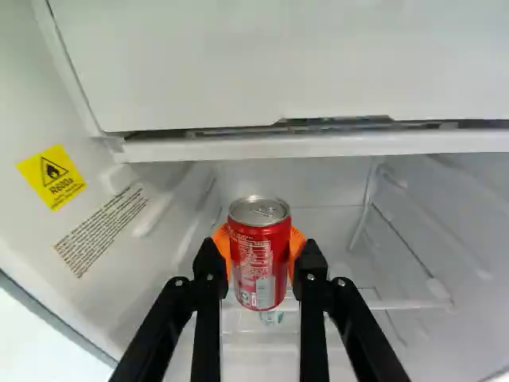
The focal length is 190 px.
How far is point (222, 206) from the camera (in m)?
0.486
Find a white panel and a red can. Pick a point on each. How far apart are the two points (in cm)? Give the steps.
White panel: pixel (279, 64), depth: about 11.0 cm
Red can: pixel (259, 267), depth: about 16.6 cm
Gap in the image plane: about 14.0 cm
Depth gap = 16.6 - 11.0 = 5.6 cm
Distance = sqrt(gap in the image plane^2 + depth gap^2) = sqrt(14.0^2 + 5.6^2) = 15.1 cm
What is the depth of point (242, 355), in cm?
38.2
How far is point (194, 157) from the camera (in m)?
0.154
